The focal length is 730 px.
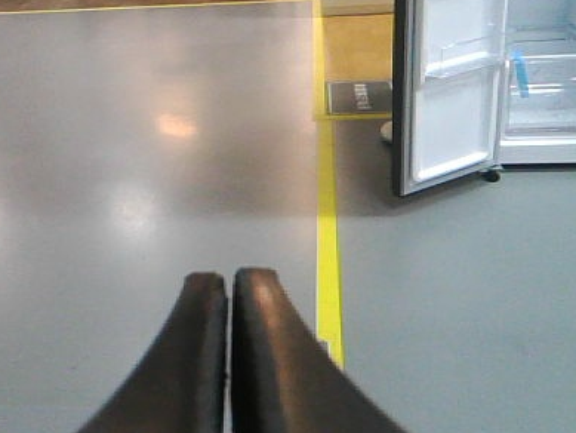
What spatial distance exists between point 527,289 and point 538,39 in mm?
1164

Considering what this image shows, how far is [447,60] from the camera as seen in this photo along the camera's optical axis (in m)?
1.999

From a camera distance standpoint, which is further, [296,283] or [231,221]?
[231,221]

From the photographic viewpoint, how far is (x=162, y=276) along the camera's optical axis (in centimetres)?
188.3

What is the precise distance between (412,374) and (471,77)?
0.935m

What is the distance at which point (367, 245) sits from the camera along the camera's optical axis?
1.983m

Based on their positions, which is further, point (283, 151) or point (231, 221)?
point (283, 151)

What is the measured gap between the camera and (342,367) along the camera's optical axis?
5.105 feet

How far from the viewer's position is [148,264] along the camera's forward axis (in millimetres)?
1939

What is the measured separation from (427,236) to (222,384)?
195.2 centimetres

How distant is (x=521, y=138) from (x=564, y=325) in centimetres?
86.4

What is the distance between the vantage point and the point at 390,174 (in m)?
2.374

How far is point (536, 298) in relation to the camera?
5.726 ft

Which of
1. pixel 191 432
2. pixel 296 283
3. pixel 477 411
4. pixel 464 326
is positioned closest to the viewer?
pixel 191 432

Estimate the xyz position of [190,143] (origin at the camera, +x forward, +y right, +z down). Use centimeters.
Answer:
(270.6, -36.5, -27.2)

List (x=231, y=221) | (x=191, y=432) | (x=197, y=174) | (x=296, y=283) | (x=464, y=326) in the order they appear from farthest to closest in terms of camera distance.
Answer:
(x=197, y=174), (x=231, y=221), (x=296, y=283), (x=464, y=326), (x=191, y=432)

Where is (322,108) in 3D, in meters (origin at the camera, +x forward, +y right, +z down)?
(2.977, 0.139, -0.436)

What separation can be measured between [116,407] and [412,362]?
1.535 meters

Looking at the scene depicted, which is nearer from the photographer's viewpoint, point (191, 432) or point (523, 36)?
point (191, 432)

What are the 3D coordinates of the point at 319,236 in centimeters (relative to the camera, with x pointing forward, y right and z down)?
(203.6, 8.4, 5.5)

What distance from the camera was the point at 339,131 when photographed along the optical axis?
2741mm

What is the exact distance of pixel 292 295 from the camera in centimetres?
178.6

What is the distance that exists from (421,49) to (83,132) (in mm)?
1502
